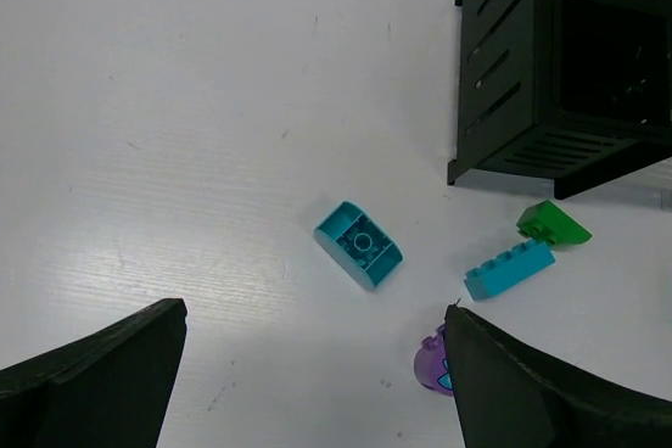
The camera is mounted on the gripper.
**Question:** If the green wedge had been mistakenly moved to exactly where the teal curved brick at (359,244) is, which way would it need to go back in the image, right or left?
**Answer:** right

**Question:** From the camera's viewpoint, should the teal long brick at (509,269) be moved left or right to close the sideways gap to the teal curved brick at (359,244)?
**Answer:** left

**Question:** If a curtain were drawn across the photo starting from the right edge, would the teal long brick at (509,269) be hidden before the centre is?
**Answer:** yes

